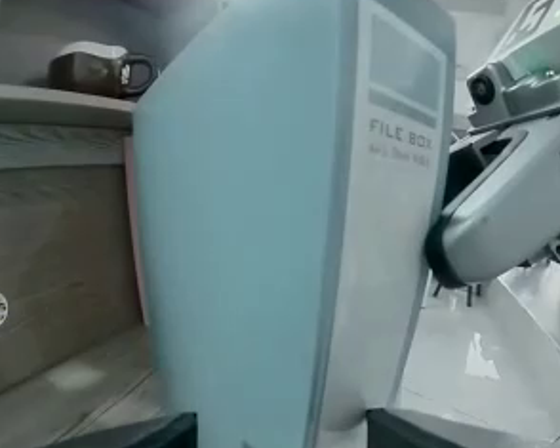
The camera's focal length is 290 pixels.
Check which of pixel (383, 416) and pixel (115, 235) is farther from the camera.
I'd go with pixel (115, 235).

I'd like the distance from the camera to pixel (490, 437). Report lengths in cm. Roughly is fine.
5 cm from the camera.

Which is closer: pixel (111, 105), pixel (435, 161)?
Pixel (435, 161) is nearer.

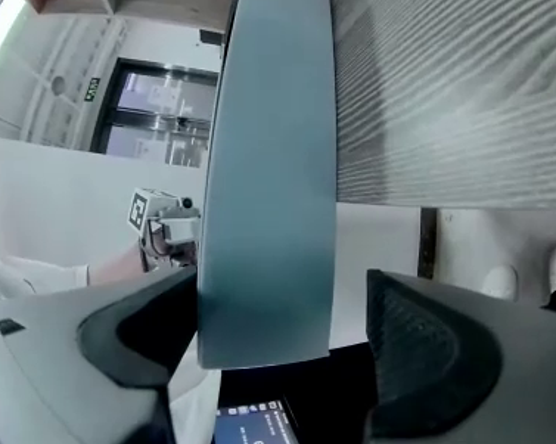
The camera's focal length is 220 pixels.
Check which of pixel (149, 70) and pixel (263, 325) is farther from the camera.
I'd go with pixel (149, 70).

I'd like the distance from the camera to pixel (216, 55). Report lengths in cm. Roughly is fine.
307 cm from the camera.

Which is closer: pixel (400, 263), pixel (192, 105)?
Pixel (400, 263) is nearer.

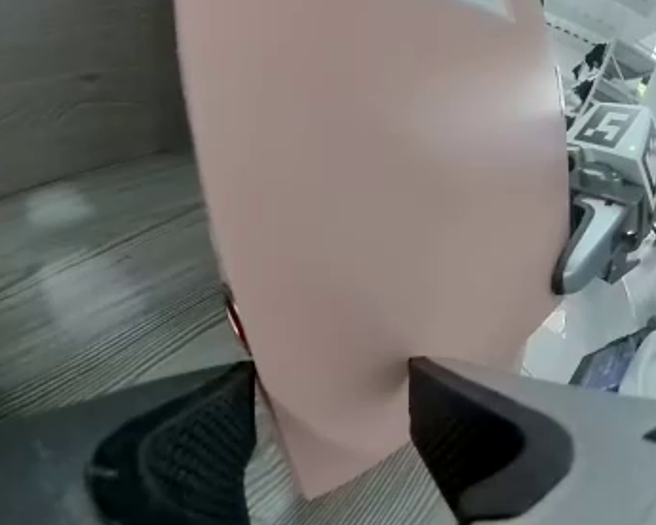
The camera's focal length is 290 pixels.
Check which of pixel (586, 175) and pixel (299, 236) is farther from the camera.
I'd go with pixel (586, 175).

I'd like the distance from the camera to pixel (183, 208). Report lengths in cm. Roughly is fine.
27 cm from the camera.

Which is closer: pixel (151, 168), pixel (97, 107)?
Pixel (97, 107) is nearer.

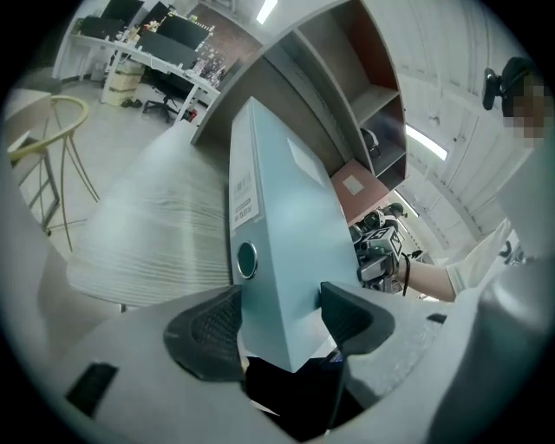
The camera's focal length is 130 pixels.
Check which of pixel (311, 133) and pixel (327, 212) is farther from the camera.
I'd go with pixel (311, 133).

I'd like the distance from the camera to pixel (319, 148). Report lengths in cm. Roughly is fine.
49 cm from the camera.

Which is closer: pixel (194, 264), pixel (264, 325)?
Pixel (264, 325) is nearer.

